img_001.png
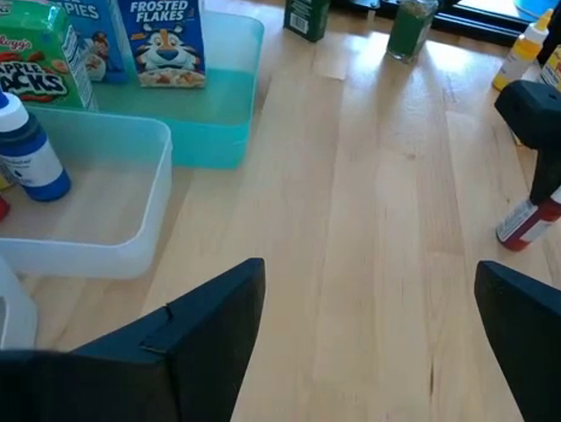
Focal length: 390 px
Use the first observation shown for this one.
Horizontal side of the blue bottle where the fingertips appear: right
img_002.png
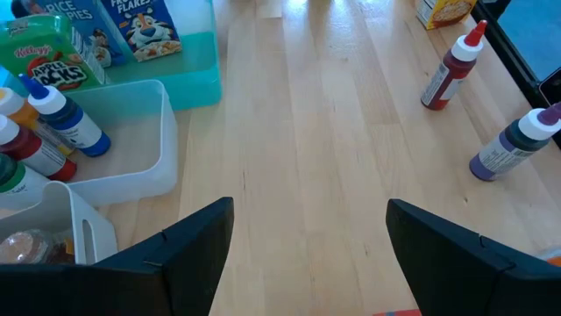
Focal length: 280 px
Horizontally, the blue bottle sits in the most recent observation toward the left.
